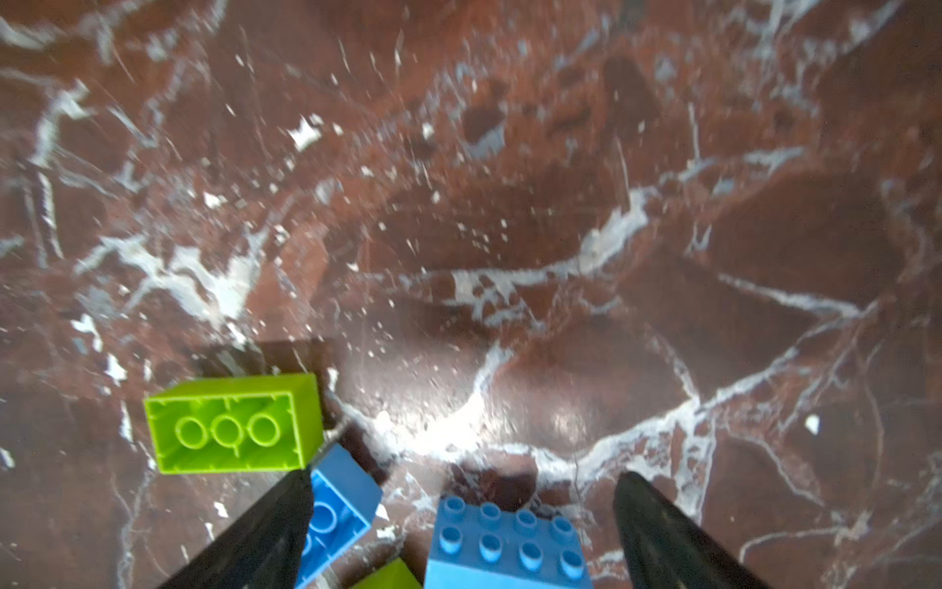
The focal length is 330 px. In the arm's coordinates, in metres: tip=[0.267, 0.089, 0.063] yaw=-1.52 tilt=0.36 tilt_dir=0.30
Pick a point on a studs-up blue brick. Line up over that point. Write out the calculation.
Studs-up blue brick: at (495, 548)
Where the gripper would land: (466, 399)
Offset right in the image: about 0.012 m
Offset up in the image: about -0.050 m
Image right, in the arm's axes = (cos(yaw), sin(yaw)) = (cos(-1.52), sin(-1.52)) = (0.051, -0.999)
Image up, in the arm's axes = (-sin(yaw), cos(yaw)) = (0.999, 0.051)
Move = offset right * image right + offset up * image up = 0.012 * (0.051, -0.999) + (-0.050) * (0.999, 0.051) = (-0.049, -0.015) m
Target = tip + move = (0.267, 0.089) + (-0.049, -0.015) = (0.218, 0.074) m
Distance to move = sqrt((-0.049)^2 + (-0.015)^2) = 0.051 m
Lined up before the move (within 0.02 m)? 0.051 >= 0.02, so no
